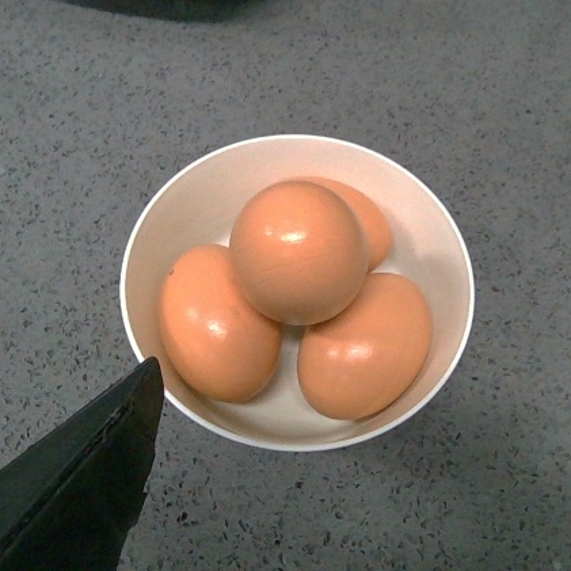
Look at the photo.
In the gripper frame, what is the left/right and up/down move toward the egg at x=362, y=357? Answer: right by 0.1 inches, down by 1.9 inches
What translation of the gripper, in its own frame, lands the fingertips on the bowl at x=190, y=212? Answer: left by 2.5 inches, down by 0.8 inches, forward by 4.4 inches
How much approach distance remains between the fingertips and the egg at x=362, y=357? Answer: 2.4 inches
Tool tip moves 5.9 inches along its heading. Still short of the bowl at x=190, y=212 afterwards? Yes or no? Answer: no
